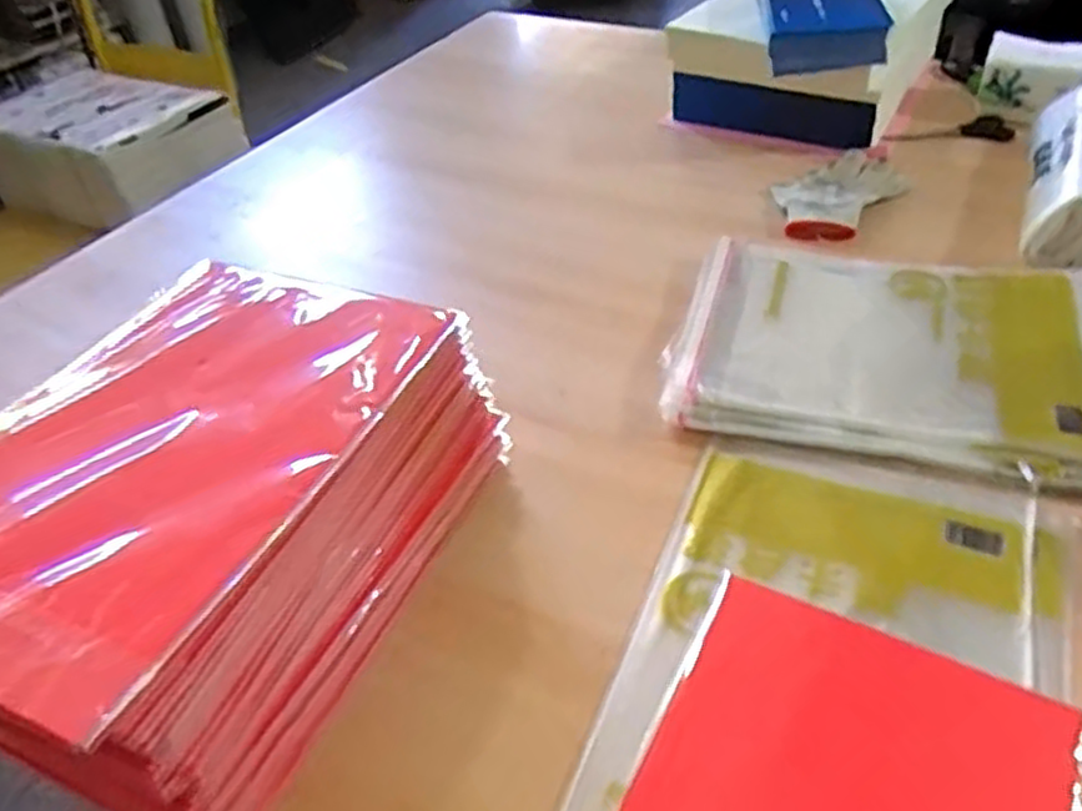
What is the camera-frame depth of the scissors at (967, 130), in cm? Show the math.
Edge pixels: (886, 136), (1015, 137)
True span parallel to the image plane ≈ 16.0 cm
Apparent span = sqrt((1015 - 886)^2 + (137 - 136)^2) = 129 px
Focal length ≈ 840 px
Depth = focal length * true span / apparent span = 840 * 16.0 / 129 = 104.2 cm
